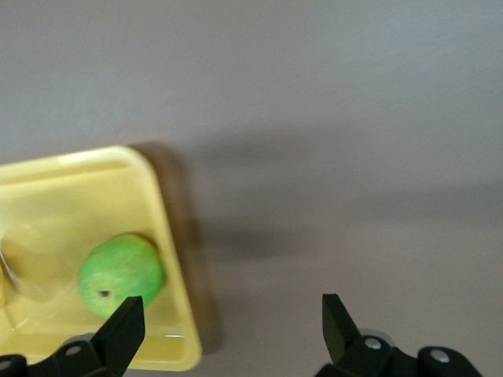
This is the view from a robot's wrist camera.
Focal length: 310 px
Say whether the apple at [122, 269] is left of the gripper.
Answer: yes
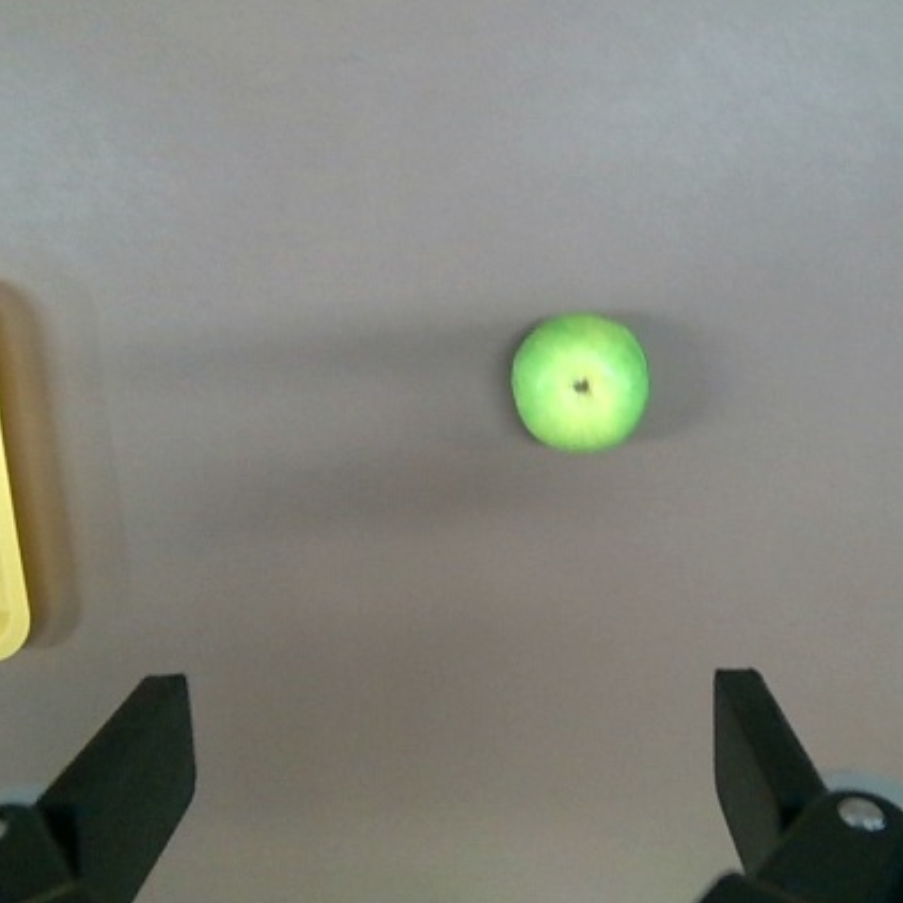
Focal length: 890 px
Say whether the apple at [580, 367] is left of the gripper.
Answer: no
